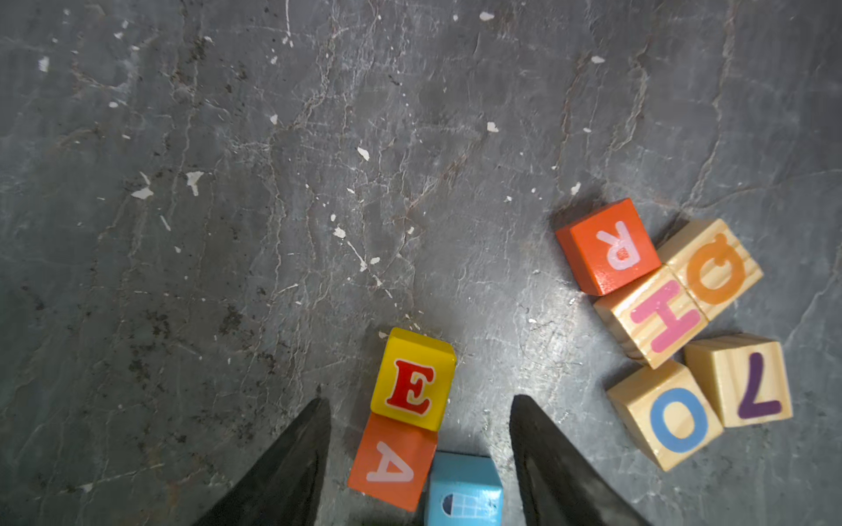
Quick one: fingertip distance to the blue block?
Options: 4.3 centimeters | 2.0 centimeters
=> 4.3 centimeters
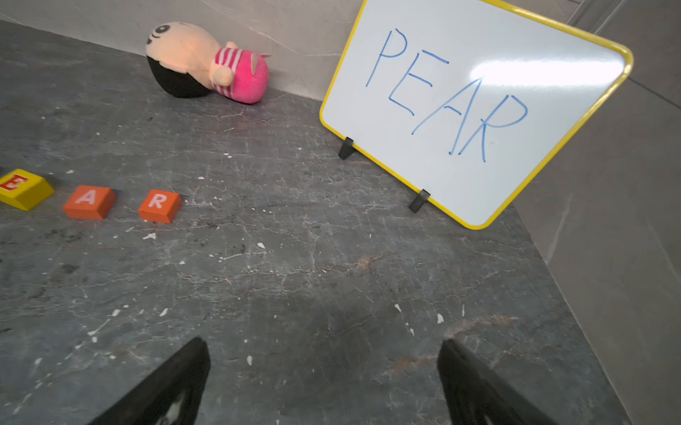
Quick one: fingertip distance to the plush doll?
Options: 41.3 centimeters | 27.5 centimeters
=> 41.3 centimeters
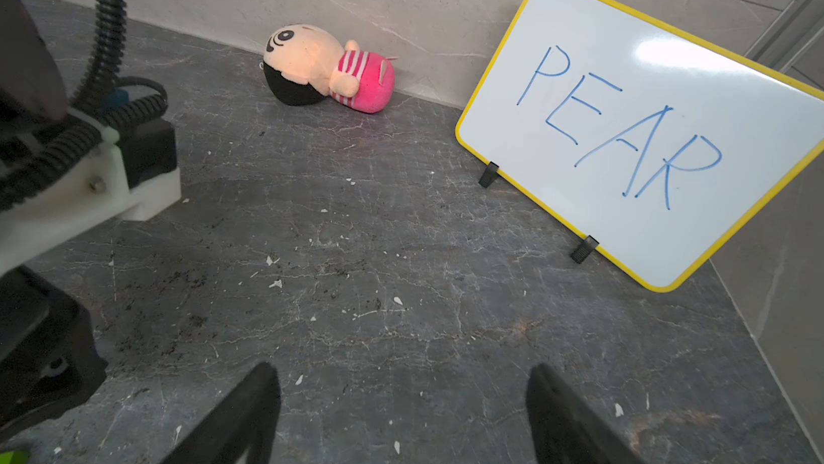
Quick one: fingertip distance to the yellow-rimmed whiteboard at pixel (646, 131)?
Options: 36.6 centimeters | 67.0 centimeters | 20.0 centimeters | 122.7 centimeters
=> 36.6 centimeters
